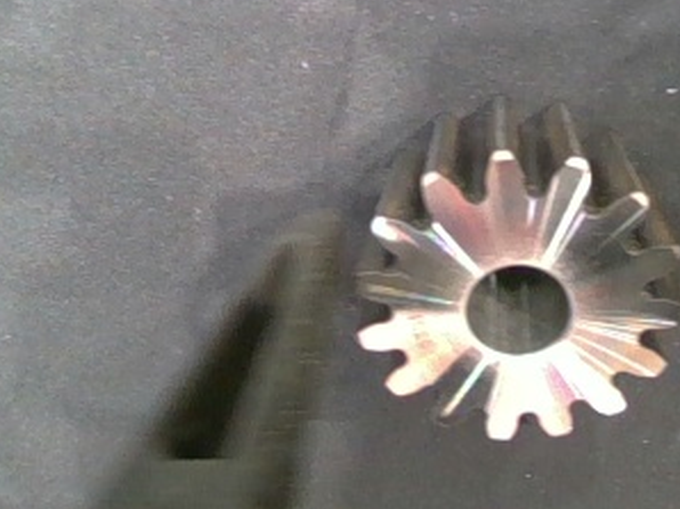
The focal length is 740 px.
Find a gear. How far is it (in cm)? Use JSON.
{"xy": [521, 265], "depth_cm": 10.6}
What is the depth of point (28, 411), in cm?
16.1
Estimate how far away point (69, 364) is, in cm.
15.4
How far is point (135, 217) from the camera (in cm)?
13.8
